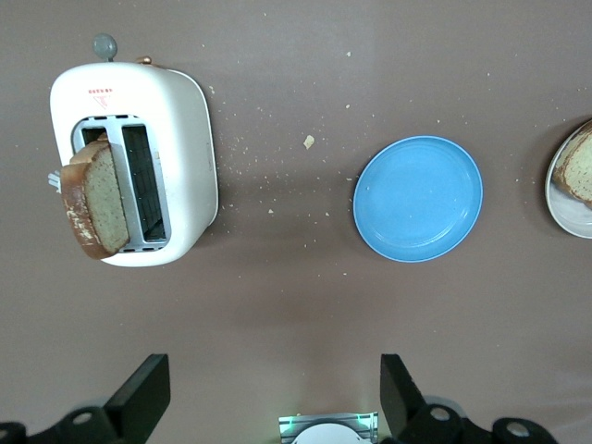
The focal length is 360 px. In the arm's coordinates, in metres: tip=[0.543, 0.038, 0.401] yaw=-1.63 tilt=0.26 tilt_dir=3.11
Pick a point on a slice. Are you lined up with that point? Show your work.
Slice: pixel (91, 194)
Going straight down, the gripper lands at: (289, 175)
Offset right in the image ≈ -0.180 m
Offset up in the image ≈ 0.032 m, ignoring height (the point only appears below the landing spot because of the viewpoint)
Image right, in the arm's axes = (cos(yaw), sin(yaw)) = (cos(-1.63), sin(-1.63)) = (-0.059, -0.998)
Image up, in the arm's axes = (-sin(yaw), cos(yaw)) = (0.998, -0.059)
Move = offset right × image right + offset up × image up = -0.180 × (-0.059, -0.998) + 0.032 × (0.998, -0.059) = (0.043, 0.178) m
Target = tip + move = (0.543, 0.038) + (0.043, 0.178) = (0.586, 0.216) m
Distance to move = √(0.043² + 0.178²) = 0.183 m
Lined up (within 0.02 m)? 0.183 ≥ 0.02, so no
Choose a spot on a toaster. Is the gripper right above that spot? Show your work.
Toaster: pixel (149, 106)
Going straight down, the gripper lands at: (289, 175)
Offset right in the image ≈ -0.137 m
Offset up in the image ≈ 0.108 m
Image right, in the arm's axes = (cos(yaw), sin(yaw)) = (cos(-1.63), sin(-1.63)) = (-0.059, -0.998)
Image up, in the arm's axes = (-sin(yaw), cos(yaw)) = (0.998, -0.059)
Move = offset right × image right + offset up × image up = -0.137 × (-0.059, -0.998) + 0.108 × (0.998, -0.059) = (0.116, 0.130) m
Target = tip + move = (0.543, 0.038) + (0.116, 0.130) = (0.659, 0.168) m
Distance to move = √(0.116² + 0.130²) = 0.174 m
Lined up (within 0.02 m)? 0.174 ≥ 0.02, so no
